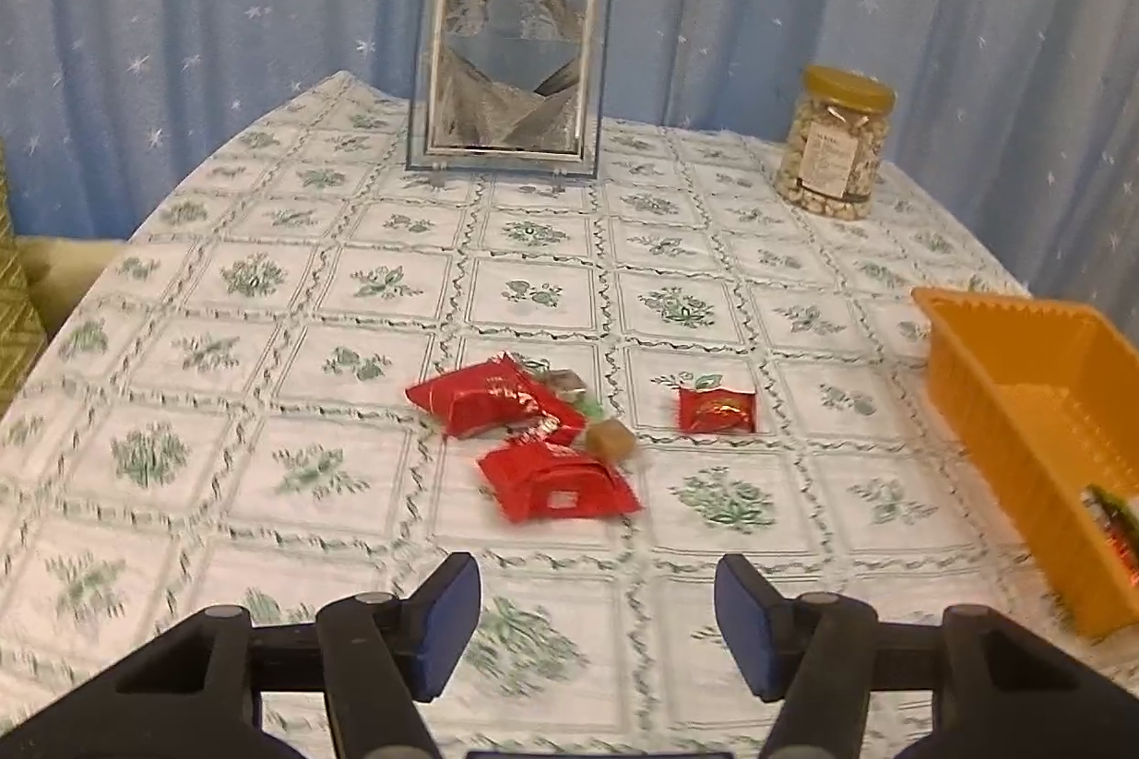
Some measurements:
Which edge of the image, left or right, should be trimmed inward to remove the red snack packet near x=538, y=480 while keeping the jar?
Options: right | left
left
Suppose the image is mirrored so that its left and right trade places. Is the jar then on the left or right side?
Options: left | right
left
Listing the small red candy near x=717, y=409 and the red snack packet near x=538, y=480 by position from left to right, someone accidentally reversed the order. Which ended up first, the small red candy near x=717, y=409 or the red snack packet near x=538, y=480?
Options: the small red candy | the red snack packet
the small red candy
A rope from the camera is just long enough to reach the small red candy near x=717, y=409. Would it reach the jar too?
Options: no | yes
no
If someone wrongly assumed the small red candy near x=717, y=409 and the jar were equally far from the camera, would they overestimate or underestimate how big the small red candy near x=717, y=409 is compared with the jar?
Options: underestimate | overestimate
overestimate
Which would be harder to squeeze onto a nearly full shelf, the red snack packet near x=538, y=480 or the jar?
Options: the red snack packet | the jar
the jar
